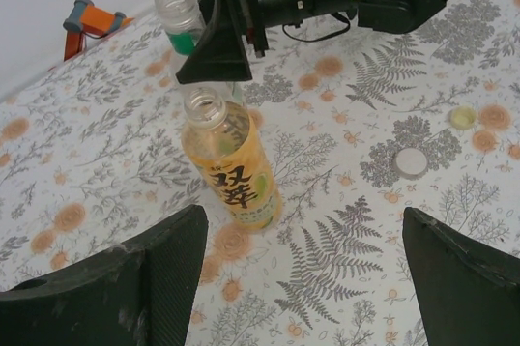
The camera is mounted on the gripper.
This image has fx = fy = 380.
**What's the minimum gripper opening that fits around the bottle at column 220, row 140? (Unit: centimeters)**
5.7

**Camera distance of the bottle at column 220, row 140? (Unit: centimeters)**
29.4

